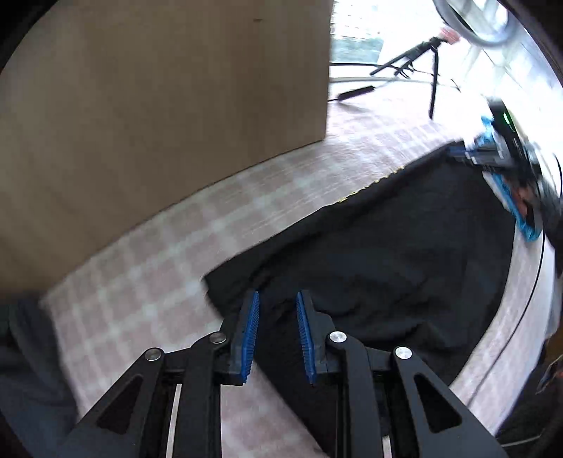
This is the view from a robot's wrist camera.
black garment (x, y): (387, 254)
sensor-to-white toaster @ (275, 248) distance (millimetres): No white toaster in view
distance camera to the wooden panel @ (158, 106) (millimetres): 129
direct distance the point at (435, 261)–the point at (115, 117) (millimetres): 335
